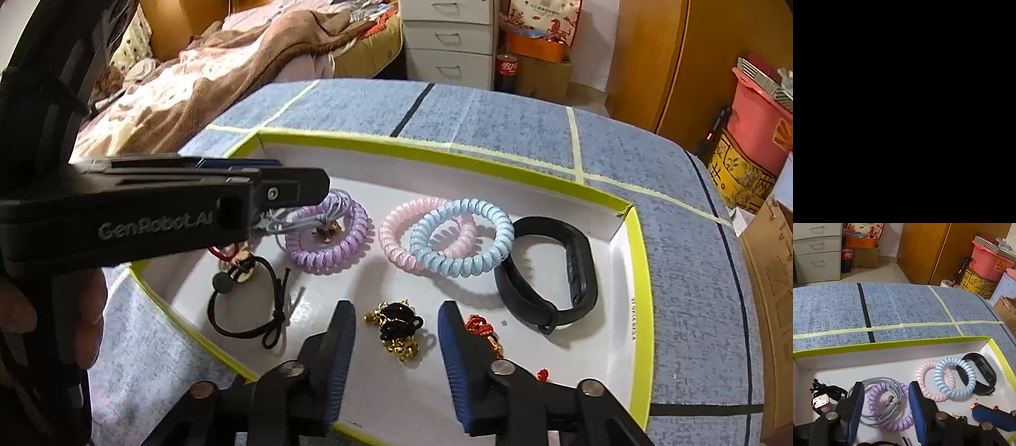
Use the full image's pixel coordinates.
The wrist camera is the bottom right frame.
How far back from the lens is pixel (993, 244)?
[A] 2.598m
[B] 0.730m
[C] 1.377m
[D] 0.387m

B

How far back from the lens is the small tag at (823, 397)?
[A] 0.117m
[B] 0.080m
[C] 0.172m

A

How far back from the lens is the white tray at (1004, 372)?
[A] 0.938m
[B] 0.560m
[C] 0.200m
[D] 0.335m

C

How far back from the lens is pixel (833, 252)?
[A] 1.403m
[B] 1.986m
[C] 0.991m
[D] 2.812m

C

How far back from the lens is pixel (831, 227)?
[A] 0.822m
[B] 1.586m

A

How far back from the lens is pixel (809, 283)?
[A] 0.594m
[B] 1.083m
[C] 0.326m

B

